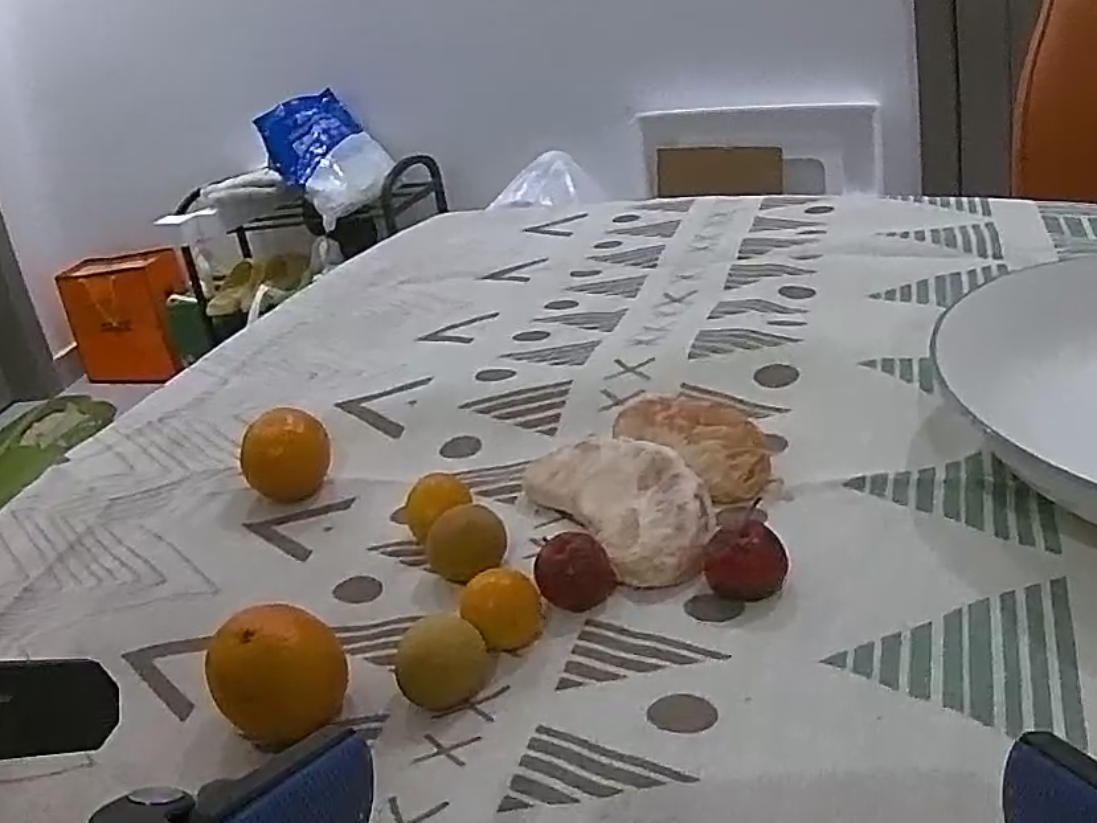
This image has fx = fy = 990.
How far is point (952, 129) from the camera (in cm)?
169.1
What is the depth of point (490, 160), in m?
1.986
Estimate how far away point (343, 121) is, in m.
1.974
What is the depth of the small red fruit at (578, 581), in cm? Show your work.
Physical size ≈ 2.6 cm
Edges: (555, 536), (592, 609)
Size in pixels = √((592 - 555)² + (609 - 536)²) = 82 px
Depth = focal length · physical size / size in pixels = 990 · 2.6 / 82 = 31.4 cm
